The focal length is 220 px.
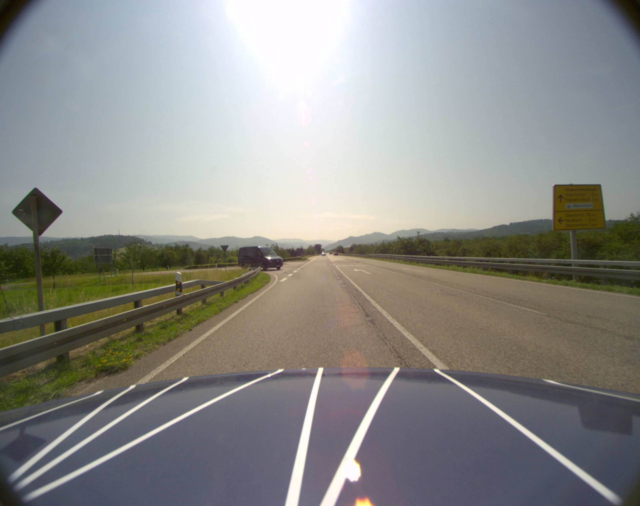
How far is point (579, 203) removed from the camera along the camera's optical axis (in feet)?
31.9

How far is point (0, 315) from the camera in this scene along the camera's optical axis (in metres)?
10.1

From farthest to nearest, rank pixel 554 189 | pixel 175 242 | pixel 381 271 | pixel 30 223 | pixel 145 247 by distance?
1. pixel 175 242
2. pixel 145 247
3. pixel 381 271
4. pixel 554 189
5. pixel 30 223

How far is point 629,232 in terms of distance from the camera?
24.6 m

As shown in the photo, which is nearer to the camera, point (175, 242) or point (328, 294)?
point (328, 294)

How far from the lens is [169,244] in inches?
2473

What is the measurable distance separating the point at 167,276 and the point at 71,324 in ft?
84.7

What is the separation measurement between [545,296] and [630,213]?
79232mm

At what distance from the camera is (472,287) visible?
9.22 m

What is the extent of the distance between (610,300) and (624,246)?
2426 centimetres

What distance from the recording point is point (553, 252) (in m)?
27.1

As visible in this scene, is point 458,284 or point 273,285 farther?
point 273,285

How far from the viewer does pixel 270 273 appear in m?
19.6

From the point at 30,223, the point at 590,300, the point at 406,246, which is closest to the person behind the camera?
the point at 30,223

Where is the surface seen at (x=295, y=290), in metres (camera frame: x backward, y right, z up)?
(-10.11, -1.14, -1.58)

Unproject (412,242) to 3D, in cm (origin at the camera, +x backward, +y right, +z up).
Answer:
(-4033, 1640, 242)

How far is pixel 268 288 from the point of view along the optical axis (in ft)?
36.4

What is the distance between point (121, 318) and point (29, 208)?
384 cm

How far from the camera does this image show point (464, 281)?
1075 cm

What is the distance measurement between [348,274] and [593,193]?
40.4 feet

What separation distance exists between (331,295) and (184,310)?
4871 mm

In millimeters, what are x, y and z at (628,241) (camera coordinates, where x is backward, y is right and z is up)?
(-20611, 28144, 1312)
